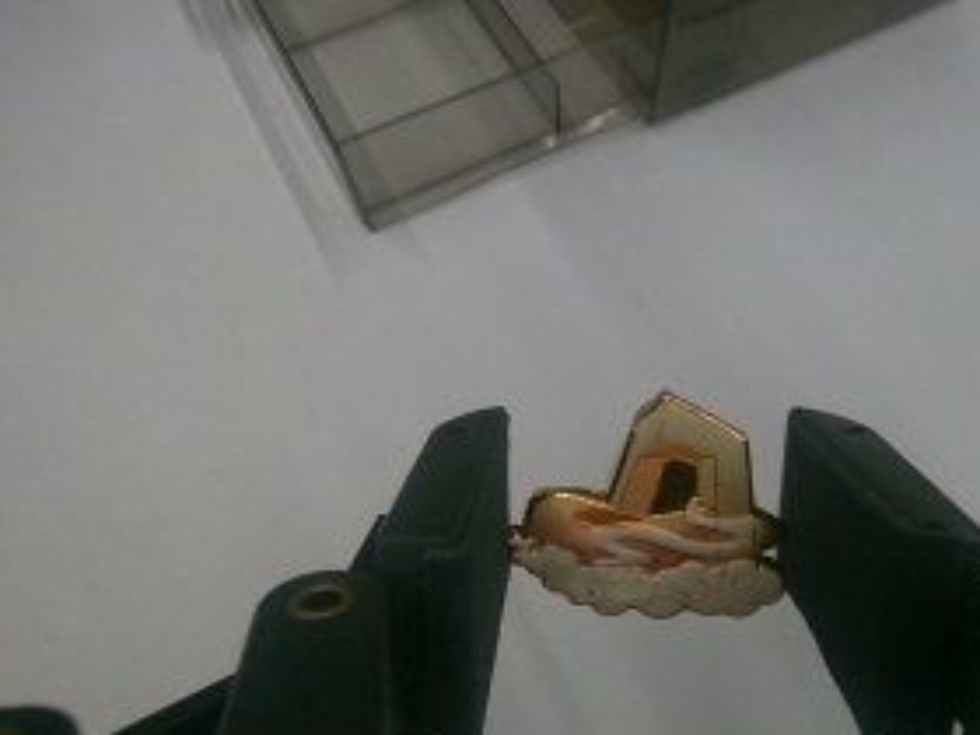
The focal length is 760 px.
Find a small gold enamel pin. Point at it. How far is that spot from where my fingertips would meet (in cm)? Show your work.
Where the fingertips would meet: pixel (626, 463), depth: about 11.2 cm
Small gold enamel pin: pixel (652, 547), depth: about 8.4 cm
Forward = object depth - fingertip depth = 8.4 - 11.2 = -2.8 cm
Right of the fingertips: about 0.1 cm
Down from the fingertips: about 0.8 cm
Total distance = sqrt(forward^2 + right^2 + down^2) = sqrt((-2.8)^2 + 0.1^2 + 0.8^2) = 2.9 cm
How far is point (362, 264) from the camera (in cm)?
21.3
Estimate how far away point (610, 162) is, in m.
0.232
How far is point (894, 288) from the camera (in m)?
0.218
